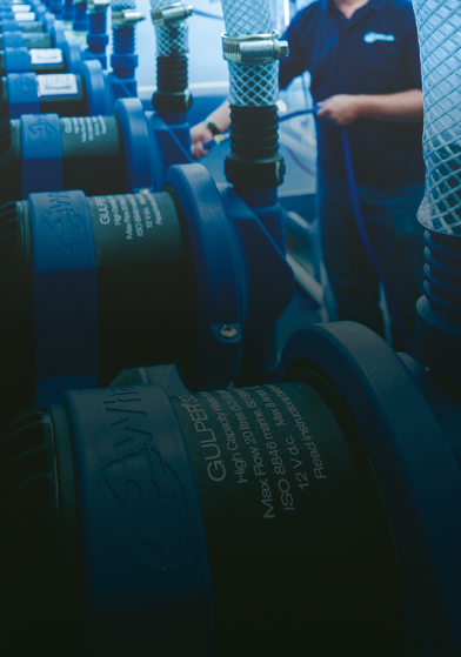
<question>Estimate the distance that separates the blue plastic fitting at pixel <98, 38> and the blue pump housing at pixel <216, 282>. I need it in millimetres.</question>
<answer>1043mm.</answer>
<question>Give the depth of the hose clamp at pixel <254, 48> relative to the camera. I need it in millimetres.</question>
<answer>748mm.</answer>
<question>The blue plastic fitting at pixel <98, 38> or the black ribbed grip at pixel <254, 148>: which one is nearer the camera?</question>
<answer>The black ribbed grip.</answer>
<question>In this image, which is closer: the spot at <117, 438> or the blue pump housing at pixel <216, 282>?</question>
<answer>The spot at <117, 438>.</answer>
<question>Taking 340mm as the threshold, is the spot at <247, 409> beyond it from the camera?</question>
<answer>Yes.</answer>
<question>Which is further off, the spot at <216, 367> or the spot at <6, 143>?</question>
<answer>The spot at <6, 143>.</answer>
